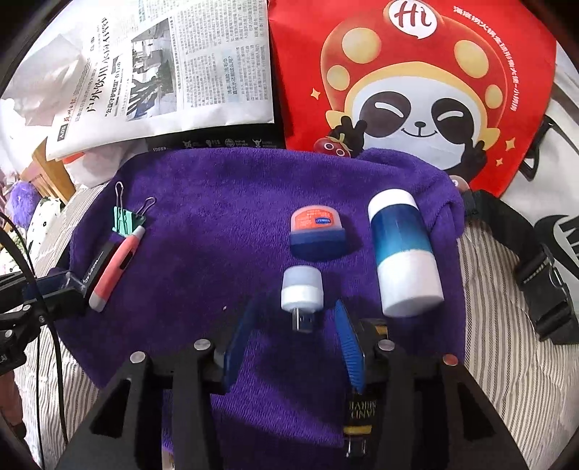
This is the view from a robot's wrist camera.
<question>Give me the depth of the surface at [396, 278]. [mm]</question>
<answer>The surface at [396, 278] sits about 103 mm away.</answer>
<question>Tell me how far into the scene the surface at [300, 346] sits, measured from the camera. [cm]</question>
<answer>11.7 cm or so.</answer>
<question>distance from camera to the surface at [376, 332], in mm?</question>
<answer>Roughly 85 mm from the viewpoint.</answer>
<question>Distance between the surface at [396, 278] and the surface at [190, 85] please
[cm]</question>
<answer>About 21.6 cm, straight-line.</answer>
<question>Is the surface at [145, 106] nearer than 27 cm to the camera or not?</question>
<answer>yes</answer>
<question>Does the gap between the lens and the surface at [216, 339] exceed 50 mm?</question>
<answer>yes</answer>
